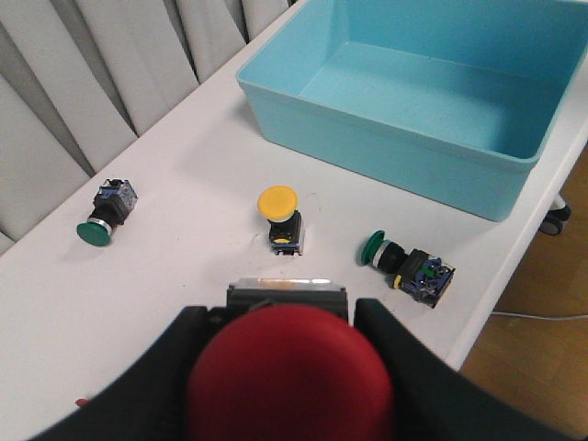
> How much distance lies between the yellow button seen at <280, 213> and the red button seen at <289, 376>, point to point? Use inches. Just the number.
12.9
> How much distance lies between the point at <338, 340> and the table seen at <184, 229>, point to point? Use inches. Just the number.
17.6
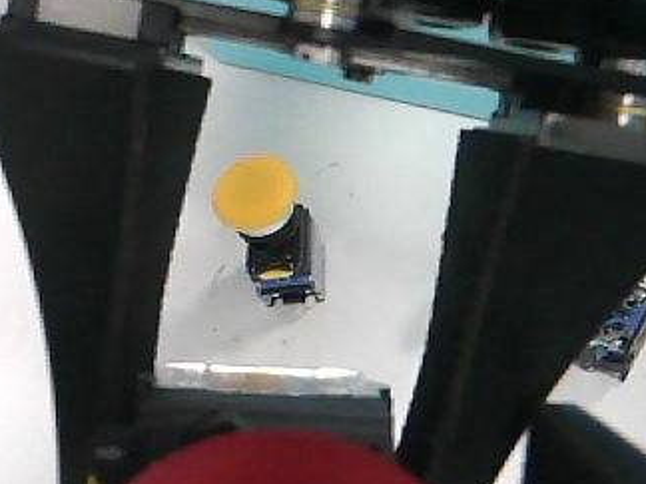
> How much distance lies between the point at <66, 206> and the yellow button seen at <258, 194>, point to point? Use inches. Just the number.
11.8
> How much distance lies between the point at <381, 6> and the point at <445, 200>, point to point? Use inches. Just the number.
14.7
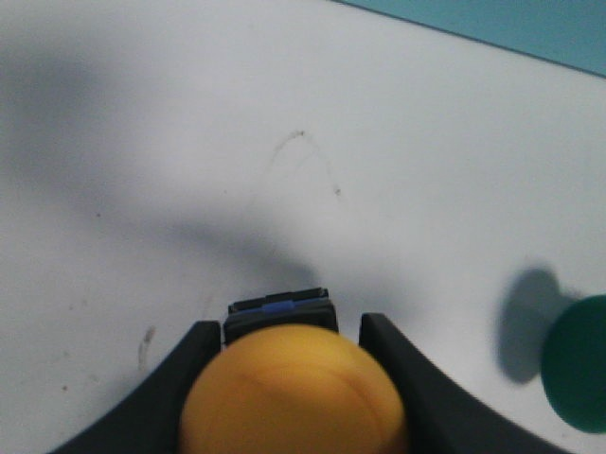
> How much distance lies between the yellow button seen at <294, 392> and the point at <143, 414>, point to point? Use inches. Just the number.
0.9
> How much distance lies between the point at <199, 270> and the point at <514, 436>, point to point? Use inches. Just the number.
4.4
